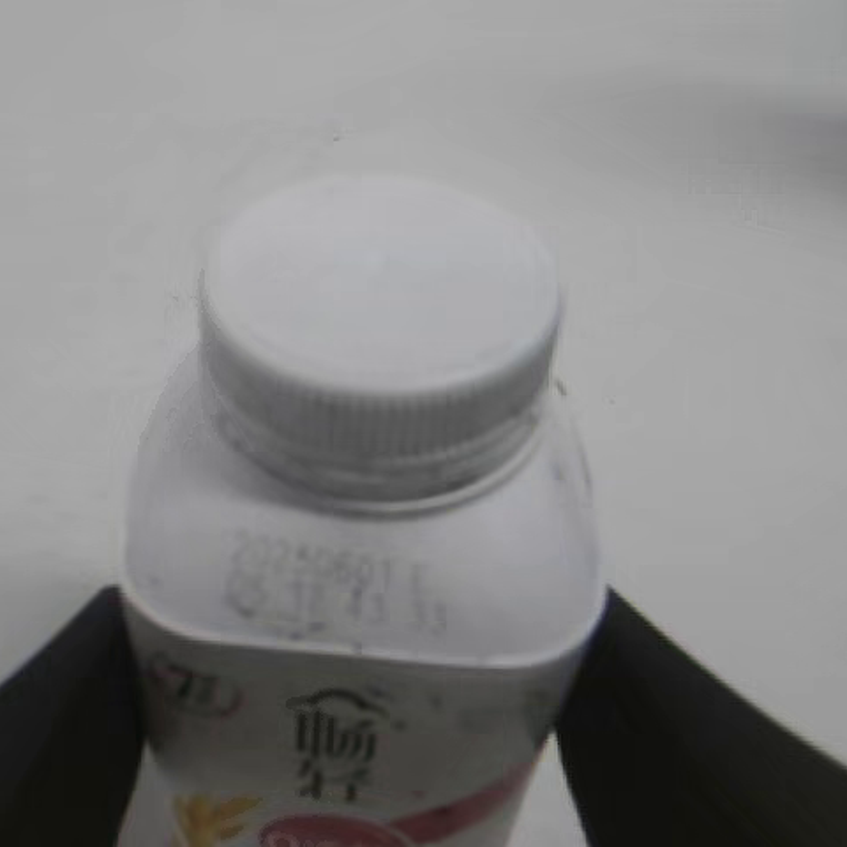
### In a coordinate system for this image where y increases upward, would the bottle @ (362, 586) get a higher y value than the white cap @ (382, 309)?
no

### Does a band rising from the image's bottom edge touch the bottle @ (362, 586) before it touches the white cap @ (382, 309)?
yes

